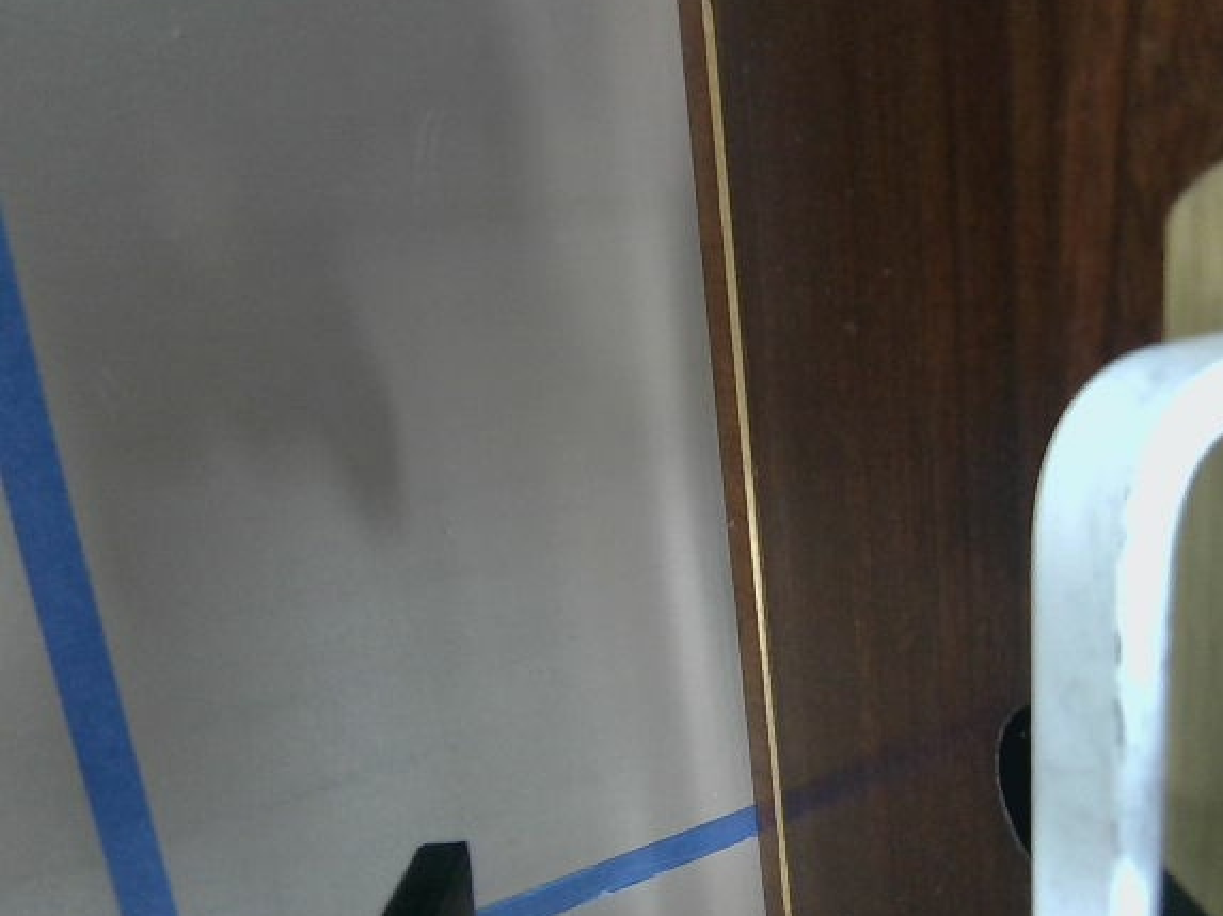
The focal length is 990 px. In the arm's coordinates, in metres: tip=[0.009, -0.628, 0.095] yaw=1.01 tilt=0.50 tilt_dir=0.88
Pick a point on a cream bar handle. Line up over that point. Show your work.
Cream bar handle: at (1100, 692)
Going straight down, the gripper lands at: (550, 676)
Error right in the picture: about 0.010 m
Error up in the picture: about 0.044 m
Picture right, in the arm's axes = (cos(yaw), sin(yaw)) = (cos(1.01), sin(1.01)) = (0.532, 0.847)
Picture up, in the arm's axes = (-sin(yaw), cos(yaw)) = (-0.847, 0.532)
Move = error right * picture right + error up * picture up = 0.010 * (0.532, 0.847) + 0.044 * (-0.847, 0.532) = (-0.032, 0.032) m
Target = tip + move = (0.009, -0.628) + (-0.032, 0.032) = (-0.023, -0.596) m
Length of the move = sqrt((-0.032)^2 + 0.032^2) = 0.045 m
Lined up to begin with (within 0.02 m)? 0.045 >= 0.02, so no
